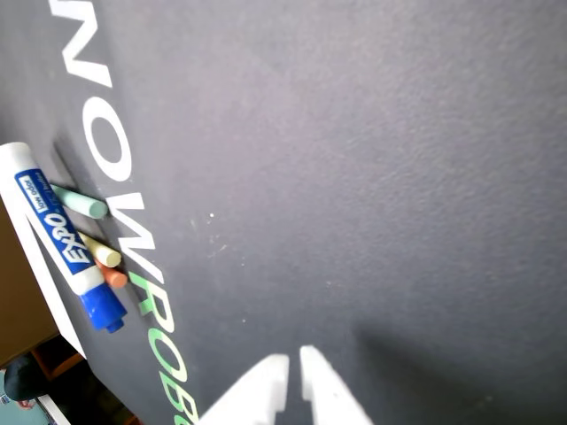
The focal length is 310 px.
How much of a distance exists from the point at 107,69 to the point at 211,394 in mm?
171

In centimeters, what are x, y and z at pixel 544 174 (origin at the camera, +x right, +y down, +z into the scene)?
(4.7, -0.8, 5.5)

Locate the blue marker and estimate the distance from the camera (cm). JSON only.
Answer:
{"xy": [61, 235], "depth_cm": 17.1}

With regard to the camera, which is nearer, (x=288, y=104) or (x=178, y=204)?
(x=288, y=104)

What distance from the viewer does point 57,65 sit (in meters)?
0.146

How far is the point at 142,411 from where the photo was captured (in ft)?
0.937

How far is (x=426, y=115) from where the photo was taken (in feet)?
0.205

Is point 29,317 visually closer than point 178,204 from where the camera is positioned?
No

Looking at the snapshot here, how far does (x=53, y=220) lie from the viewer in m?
0.171

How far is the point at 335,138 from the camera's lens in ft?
0.248

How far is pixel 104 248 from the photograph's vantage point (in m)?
0.181

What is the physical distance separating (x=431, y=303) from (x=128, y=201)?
0.452ft

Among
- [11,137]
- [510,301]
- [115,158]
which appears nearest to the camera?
[510,301]

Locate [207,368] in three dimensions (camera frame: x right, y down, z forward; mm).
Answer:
(-40, 82, 167)

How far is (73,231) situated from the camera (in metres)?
0.177

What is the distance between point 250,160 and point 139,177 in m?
0.068

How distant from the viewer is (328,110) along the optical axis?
74 mm
